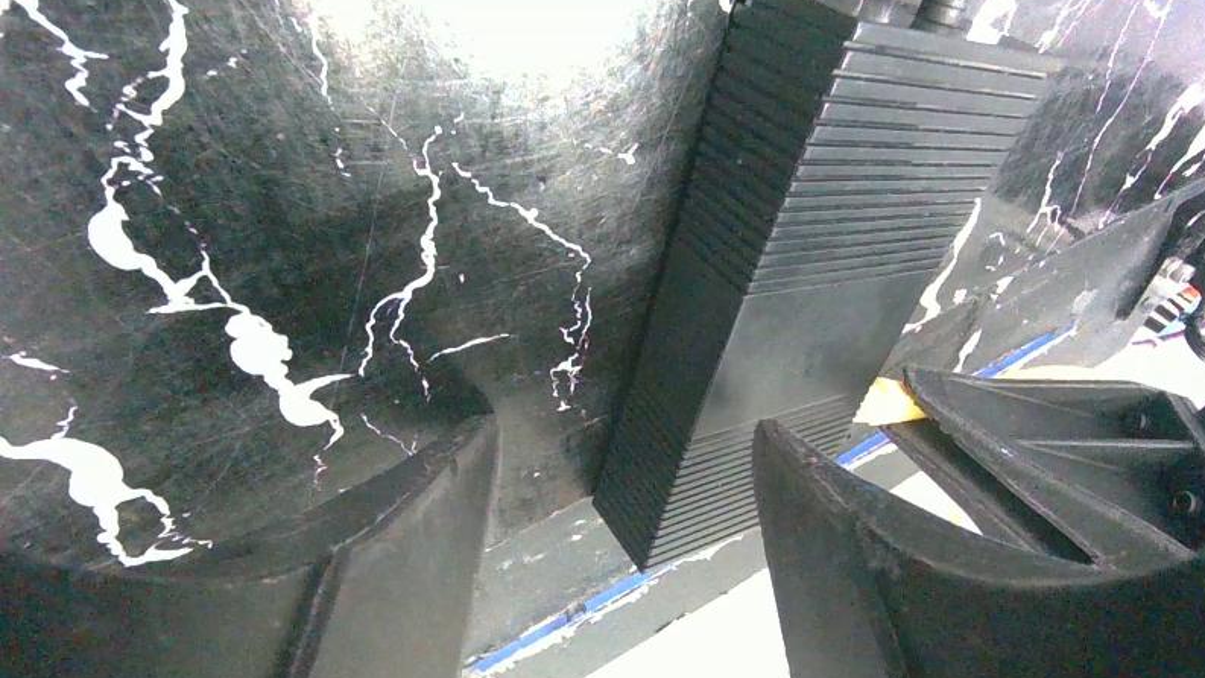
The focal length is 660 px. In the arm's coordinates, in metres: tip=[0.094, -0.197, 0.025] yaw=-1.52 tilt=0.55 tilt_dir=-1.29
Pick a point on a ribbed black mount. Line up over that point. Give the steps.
Ribbed black mount: pixel (865, 116)
Spot straight below the gripper: (588, 384)
Error right in the picture ~ 0.044 m
Error up in the picture ~ 0.067 m
Picture right, in the arm's axes = (cos(yaw), sin(yaw)) = (cos(-1.52), sin(-1.52)) = (0.051, -0.999)
Picture up, in the arm's axes = (-sin(yaw), cos(yaw)) = (0.999, 0.051)
Move = error right * picture right + error up * picture up = 0.044 * (0.051, -0.999) + 0.067 * (0.999, 0.051) = (0.069, -0.041) m
Goal = tip + move = (0.094, -0.197) + (0.069, -0.041) = (0.163, -0.238) m
Length of the move = sqrt(0.069**2 + (-0.041)**2) = 0.080 m
Lined up to begin with (within 0.02 m)? 0.080 >= 0.02, so no
